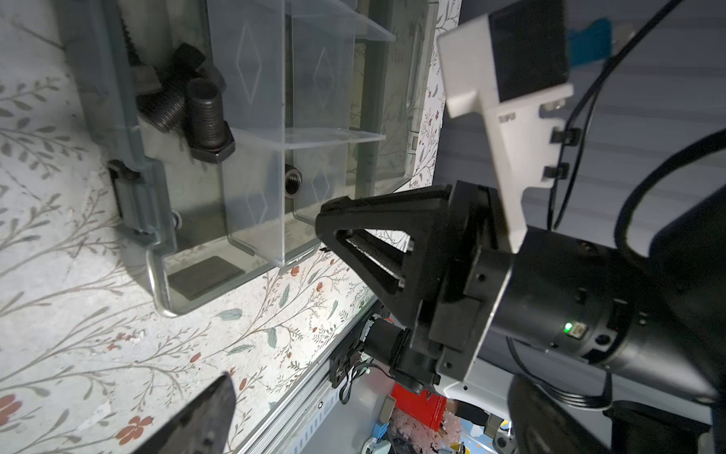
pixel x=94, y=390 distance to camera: 15.8 cm
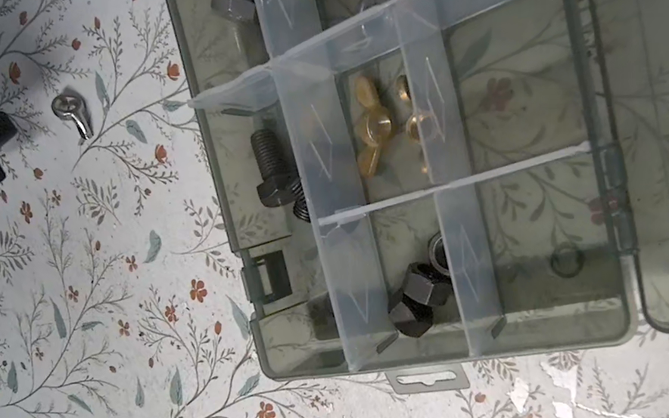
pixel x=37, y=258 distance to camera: 47.8 cm
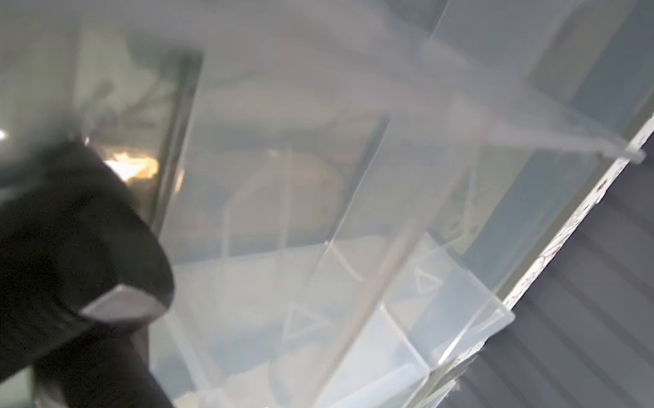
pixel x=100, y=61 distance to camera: 7.4 cm
